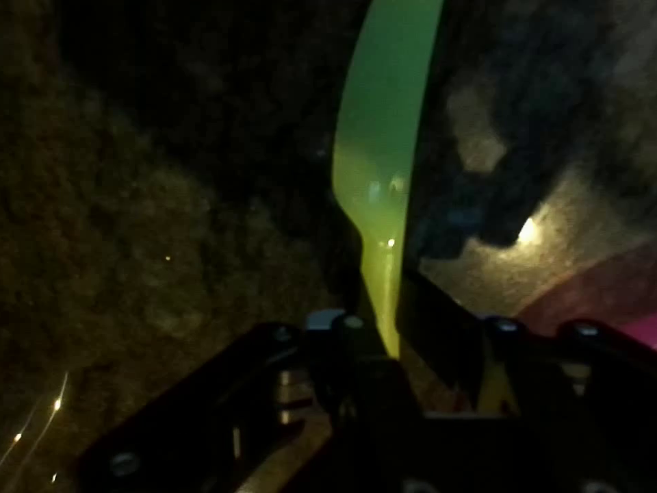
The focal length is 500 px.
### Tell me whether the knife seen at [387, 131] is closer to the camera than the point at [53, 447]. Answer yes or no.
yes

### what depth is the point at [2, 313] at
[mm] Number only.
199

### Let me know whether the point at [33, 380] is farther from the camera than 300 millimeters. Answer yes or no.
no

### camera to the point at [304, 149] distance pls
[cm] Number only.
14.9

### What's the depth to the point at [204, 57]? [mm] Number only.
135

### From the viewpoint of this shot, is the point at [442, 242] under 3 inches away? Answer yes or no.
no

